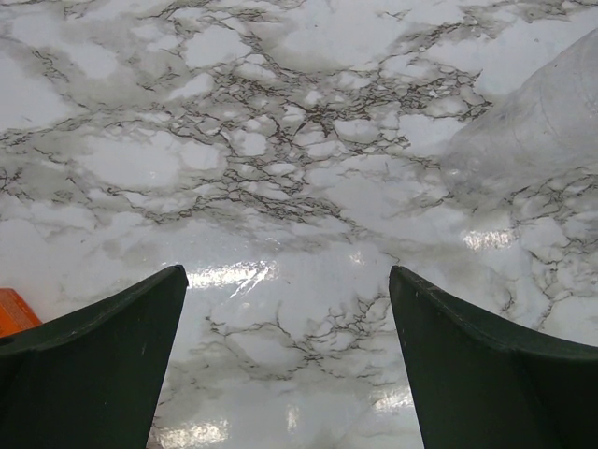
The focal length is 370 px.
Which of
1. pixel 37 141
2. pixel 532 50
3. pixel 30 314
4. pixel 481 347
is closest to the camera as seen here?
pixel 481 347

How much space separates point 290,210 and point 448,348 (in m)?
0.219

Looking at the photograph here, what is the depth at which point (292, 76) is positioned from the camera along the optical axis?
32.5 cm

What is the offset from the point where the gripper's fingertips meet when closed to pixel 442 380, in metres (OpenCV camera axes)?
(0.043, 0.021, -0.054)

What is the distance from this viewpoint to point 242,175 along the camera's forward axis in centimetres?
30.3

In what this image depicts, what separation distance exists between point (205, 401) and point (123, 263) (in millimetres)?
121

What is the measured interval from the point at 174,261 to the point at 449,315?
0.774 feet

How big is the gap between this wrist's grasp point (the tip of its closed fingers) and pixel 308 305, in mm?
145

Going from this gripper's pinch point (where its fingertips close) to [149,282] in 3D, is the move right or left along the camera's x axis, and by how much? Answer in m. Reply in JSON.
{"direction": "left", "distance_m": 0.046}

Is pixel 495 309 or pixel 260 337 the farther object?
pixel 495 309

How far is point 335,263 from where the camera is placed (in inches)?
11.65

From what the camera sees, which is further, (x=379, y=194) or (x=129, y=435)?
(x=379, y=194)

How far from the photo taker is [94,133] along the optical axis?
0.298m

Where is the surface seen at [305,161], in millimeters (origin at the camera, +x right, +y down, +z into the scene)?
(3, -57, 311)

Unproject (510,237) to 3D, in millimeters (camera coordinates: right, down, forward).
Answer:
(181, 7, 315)

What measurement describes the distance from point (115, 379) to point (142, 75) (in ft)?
0.950

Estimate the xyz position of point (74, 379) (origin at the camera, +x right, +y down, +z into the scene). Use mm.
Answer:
(-50, 33, 79)

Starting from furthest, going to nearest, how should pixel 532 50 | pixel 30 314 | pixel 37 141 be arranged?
1. pixel 532 50
2. pixel 37 141
3. pixel 30 314

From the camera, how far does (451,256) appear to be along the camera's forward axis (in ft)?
1.005

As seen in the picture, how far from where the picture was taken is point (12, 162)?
28.7 cm

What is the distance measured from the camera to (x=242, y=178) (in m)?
0.302

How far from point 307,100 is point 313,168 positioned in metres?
0.064

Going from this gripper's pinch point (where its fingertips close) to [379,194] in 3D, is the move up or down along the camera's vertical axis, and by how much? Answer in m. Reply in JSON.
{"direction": "up", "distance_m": 0.048}

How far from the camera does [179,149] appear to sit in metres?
0.302

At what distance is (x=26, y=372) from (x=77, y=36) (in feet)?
1.136

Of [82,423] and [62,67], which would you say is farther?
[62,67]

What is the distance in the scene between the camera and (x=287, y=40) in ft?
1.089
